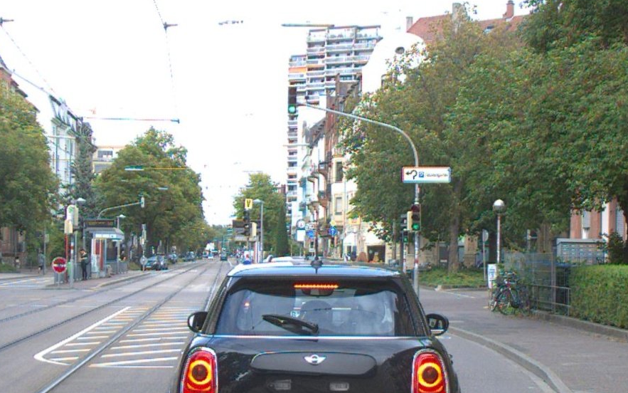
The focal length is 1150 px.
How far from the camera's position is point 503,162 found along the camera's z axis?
75.7ft

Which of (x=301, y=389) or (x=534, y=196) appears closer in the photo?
(x=301, y=389)

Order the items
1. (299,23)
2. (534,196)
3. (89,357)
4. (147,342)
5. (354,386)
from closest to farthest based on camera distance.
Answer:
(354,386) → (89,357) → (147,342) → (534,196) → (299,23)

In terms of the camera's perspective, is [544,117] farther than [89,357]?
Yes

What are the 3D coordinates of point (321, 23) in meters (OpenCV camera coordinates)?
(0.22, -5.21, 36.77)

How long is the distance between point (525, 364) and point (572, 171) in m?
5.47

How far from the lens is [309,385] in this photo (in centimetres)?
622

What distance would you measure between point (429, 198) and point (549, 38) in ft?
108

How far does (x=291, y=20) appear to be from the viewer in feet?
121

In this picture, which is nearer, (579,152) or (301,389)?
(301,389)

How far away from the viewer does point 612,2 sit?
22473mm

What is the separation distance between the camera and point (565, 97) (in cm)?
2167

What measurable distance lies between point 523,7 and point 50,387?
15216 millimetres

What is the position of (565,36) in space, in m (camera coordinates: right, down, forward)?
(5.09, -3.08, 23.50)

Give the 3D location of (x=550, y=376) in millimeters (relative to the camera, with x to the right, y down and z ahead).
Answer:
(2987, 2164, 14420)

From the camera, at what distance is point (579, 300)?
23184mm

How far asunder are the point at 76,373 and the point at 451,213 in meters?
42.6

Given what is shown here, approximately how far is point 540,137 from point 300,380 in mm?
16640

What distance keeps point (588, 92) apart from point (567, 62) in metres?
0.91

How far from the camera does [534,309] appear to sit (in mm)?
27609

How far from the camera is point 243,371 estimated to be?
617cm

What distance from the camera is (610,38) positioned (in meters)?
23.2

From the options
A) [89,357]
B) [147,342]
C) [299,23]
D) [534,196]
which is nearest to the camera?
[89,357]
